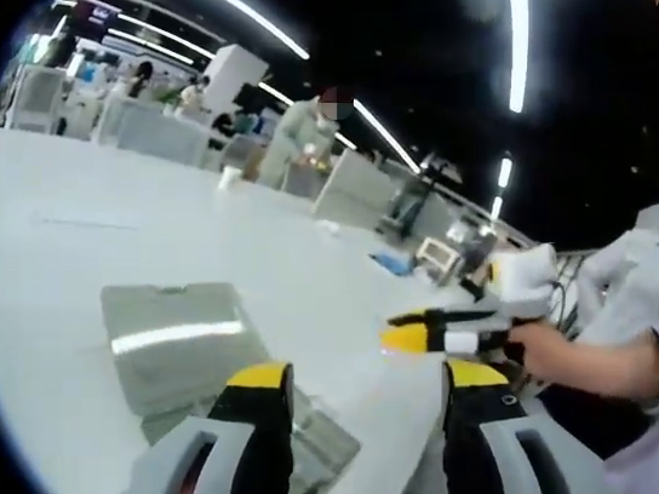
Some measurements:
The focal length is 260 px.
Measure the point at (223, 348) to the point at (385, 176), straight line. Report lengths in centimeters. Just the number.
140.2
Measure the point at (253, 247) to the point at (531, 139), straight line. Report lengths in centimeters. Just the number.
378.0
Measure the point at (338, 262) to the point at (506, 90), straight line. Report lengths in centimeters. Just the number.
301.1
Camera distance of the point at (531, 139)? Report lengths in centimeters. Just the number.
250.5
